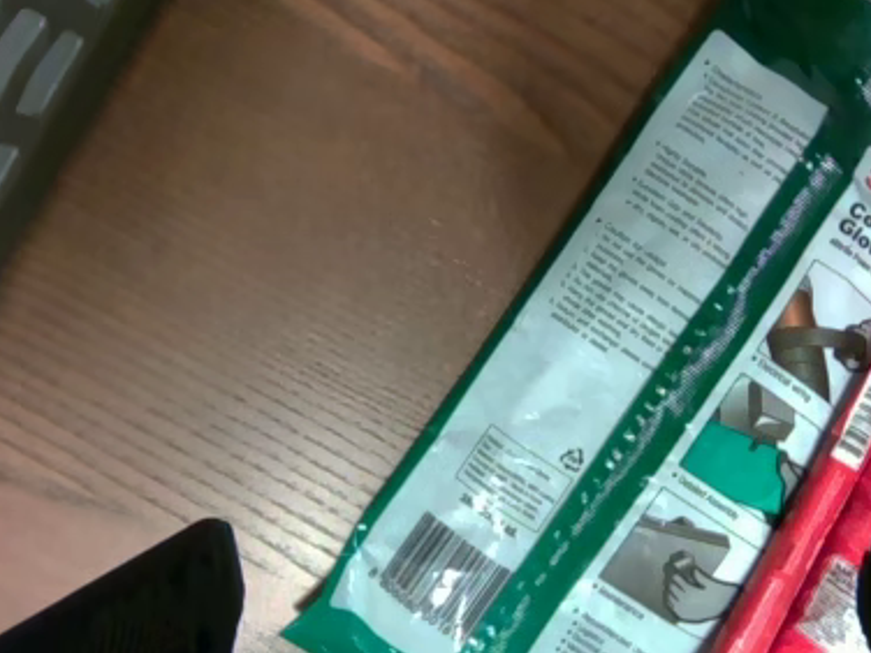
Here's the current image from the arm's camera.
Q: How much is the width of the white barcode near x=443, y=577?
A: 3.7 centimeters
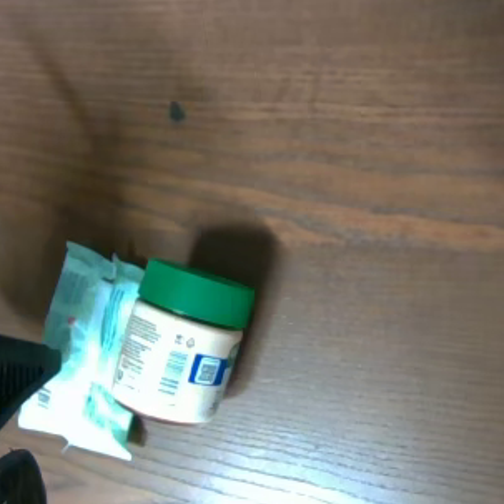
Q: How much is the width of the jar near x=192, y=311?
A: 6.2 centimeters
